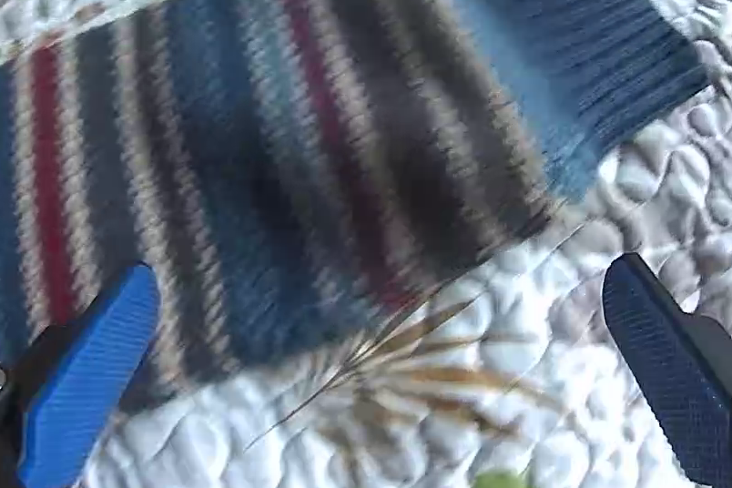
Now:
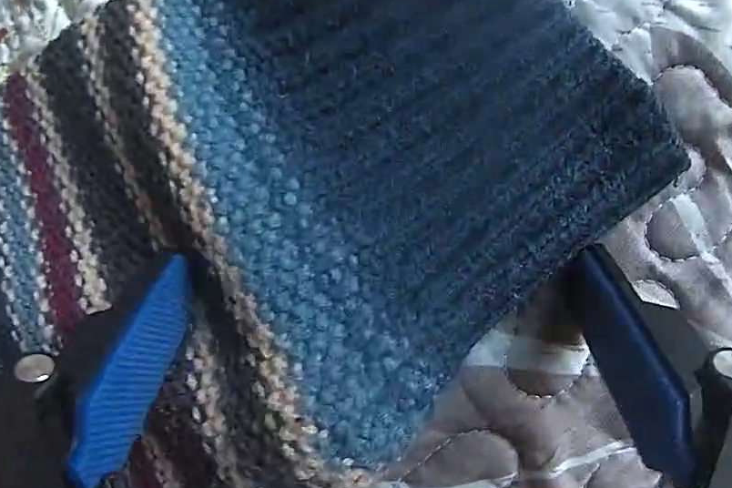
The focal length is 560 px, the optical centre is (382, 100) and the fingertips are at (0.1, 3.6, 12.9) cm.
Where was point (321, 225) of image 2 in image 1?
[529, 72]
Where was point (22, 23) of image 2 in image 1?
out of view
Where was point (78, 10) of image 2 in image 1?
out of view
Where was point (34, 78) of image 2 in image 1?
out of view
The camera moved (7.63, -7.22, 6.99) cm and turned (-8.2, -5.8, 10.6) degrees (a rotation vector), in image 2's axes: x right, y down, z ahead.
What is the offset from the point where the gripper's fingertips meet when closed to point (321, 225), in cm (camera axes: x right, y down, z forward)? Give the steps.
Match in image 1: (529, 72)
Lens distortion: small
With the camera's turn undone = (529, 72) rotated by (8.2, 5.8, -10.6) degrees = (579, -45)
Disparity in y = -45 - 225 = -270 px
Pixels from centre = -45 - 100 = -145 px
Depth = (focal length * move down - pixels from centre * move ahead) / disparity = (560 * (-7.22) - (-145) * 6.99) / (-270) = (-4043.2 - (-1013.55)) / (-270) = -3029.65 / (-270) = 11.2 cm
Right of the camera = (x - centre x) * depth / focal length = (321 - 382) * 11.2 / 560 = -1.2 cm
Down from the camera = (y - centre y) * depth / focal length = (225 - 100) * 11.2 / 560 = 2.5 cm
Offset = (right, down, depth) - fingertips = (-1.2, 2.5, 11.2) - (0.1, 3.6, 12.9) = (-1.3, -1.1, -1.7) cm
Would the fingertips close on that exact spot? maybe
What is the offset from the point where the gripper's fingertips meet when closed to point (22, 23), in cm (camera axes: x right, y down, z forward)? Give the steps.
Match in image 1: out of view, so can't triangulate
Estimated depth ~ 14.8 cm
Right of the camera ~ -11.3 cm
Down from the camera ~ -2.4 cm
Offset = (right, down, depth) - fingertips = (-11.3, -2.4, 14.8) - (0.1, 3.6, 12.9) = (-11.4, -6.0, 1.9) cm
Would the fingertips close on that exact spot? no
